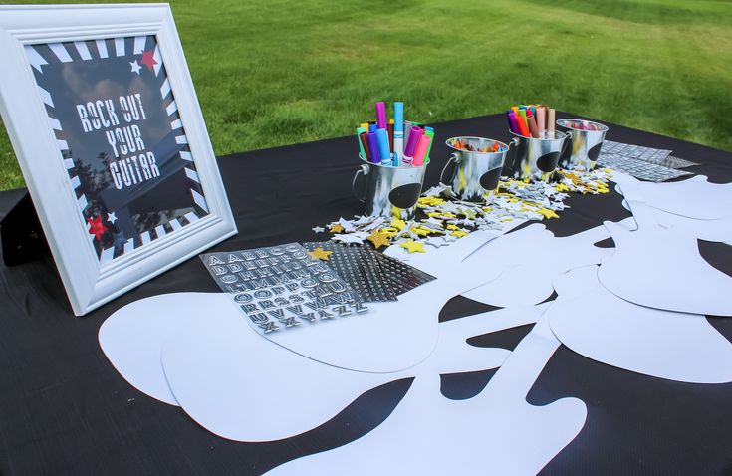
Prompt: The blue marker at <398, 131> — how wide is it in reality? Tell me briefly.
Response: 13 mm, roughly.

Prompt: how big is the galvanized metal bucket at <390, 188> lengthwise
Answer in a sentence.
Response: It's about 103 mm long.

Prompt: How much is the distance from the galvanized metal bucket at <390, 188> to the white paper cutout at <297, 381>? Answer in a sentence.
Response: The distance is about 385 mm.

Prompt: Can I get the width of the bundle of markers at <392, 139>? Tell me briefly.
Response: Just about 115 mm.

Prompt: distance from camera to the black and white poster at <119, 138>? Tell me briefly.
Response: 804 mm, roughly.

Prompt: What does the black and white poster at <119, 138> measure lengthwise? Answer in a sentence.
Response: It measures roughly 254 mm.

